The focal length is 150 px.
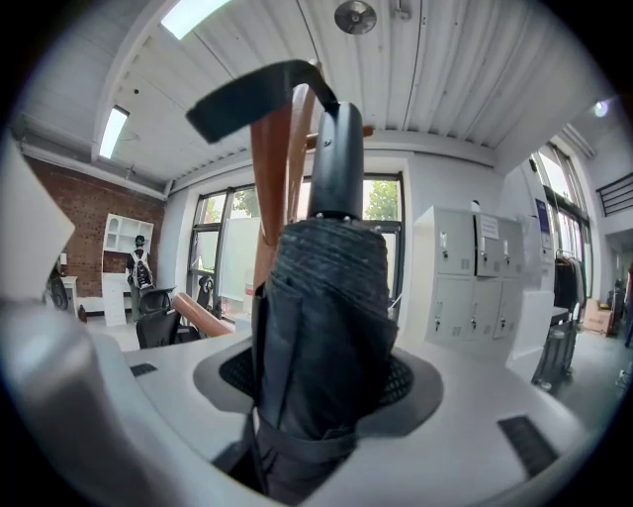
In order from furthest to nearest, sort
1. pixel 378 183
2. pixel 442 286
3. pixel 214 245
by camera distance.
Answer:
pixel 214 245 → pixel 378 183 → pixel 442 286

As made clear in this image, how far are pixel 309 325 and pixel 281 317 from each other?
1.3cm

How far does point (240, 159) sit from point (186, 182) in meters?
1.485

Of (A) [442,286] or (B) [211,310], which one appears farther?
(B) [211,310]

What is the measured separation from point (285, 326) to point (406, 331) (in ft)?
4.895

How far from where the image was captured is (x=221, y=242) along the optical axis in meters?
2.169

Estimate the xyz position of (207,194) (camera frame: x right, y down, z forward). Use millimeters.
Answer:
(-2191, -1164, 2441)

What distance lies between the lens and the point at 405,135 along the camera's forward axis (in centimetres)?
123.4

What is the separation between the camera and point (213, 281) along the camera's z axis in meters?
2.116

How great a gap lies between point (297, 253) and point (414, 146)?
192.8 cm

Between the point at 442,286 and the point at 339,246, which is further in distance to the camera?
the point at 442,286

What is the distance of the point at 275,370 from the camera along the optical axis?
6.4 centimetres

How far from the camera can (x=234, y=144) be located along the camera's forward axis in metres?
1.600

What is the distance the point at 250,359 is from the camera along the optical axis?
0.067m

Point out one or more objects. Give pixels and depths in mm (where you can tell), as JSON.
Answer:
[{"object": "rack pole", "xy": [270, 168]}, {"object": "umbrella", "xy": [322, 296], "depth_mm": 62}]

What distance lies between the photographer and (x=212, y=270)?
227.5cm

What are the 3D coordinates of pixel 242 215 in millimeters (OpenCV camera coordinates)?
(-1188, -601, 2172)

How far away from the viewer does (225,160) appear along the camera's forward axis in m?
1.833
